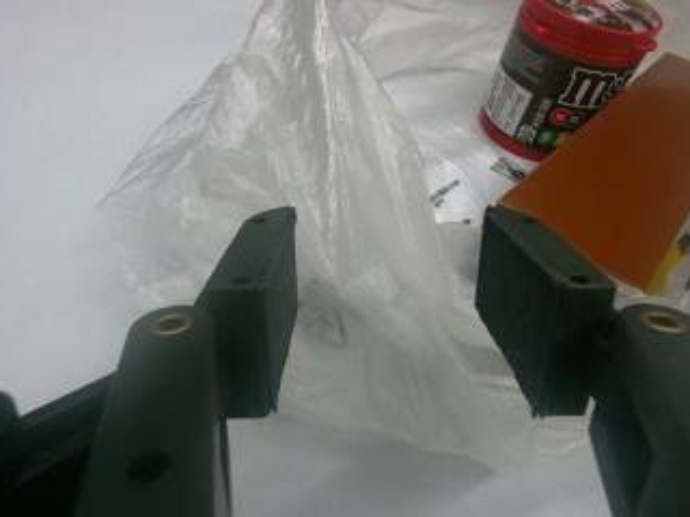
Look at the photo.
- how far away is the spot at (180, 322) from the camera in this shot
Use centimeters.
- Approximately 7.6 centimeters.
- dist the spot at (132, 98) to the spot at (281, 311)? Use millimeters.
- roughly 217 millimeters
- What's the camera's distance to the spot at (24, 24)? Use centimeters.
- Around 29.1 centimeters.
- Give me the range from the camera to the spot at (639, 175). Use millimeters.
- 162 millimeters.
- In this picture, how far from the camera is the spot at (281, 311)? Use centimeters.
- 9.0 centimeters or so.
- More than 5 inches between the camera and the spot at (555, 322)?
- no
